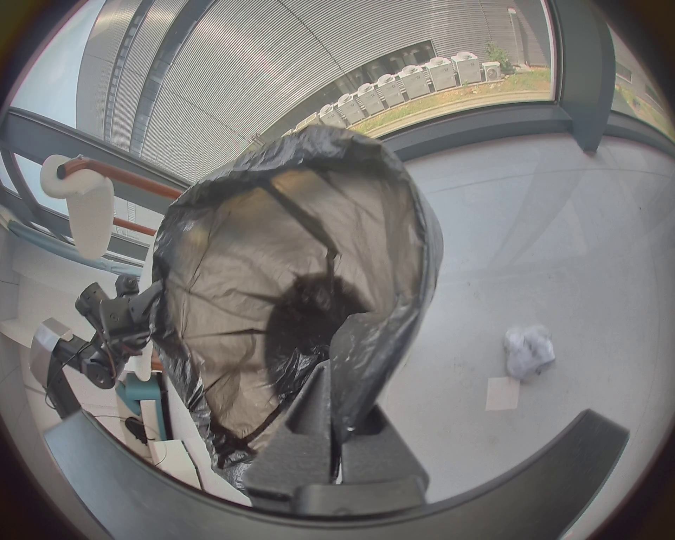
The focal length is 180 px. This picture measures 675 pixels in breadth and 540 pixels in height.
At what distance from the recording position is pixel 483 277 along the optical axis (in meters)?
0.319

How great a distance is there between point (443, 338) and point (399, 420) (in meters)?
0.216

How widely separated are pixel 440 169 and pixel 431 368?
0.500 m

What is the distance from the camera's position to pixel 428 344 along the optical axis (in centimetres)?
35.2

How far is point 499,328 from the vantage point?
277 millimetres

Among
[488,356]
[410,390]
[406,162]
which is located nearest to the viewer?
[488,356]

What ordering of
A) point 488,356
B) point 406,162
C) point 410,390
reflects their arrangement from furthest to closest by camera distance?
point 406,162 → point 410,390 → point 488,356

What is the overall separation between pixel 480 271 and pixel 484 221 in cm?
12.0

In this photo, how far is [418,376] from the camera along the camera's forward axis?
344mm

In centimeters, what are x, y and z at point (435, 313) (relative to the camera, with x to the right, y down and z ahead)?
(21.8, 9.3, 36.1)

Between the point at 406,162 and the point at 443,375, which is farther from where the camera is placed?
the point at 406,162

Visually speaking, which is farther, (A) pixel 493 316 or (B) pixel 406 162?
(B) pixel 406 162

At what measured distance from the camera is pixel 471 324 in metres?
0.312

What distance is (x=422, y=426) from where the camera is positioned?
301mm

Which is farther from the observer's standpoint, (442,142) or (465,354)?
(442,142)

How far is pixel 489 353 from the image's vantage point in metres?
0.276

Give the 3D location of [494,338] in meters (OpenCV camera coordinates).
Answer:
(0.319, 0.136, 0.278)

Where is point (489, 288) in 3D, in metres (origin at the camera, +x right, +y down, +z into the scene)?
(0.321, 0.038, 0.307)

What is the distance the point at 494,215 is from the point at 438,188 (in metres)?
0.157

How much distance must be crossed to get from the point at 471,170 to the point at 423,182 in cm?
13.6

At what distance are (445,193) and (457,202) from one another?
0.040m

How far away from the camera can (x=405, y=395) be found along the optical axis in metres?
0.345

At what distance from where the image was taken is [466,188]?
37.3cm
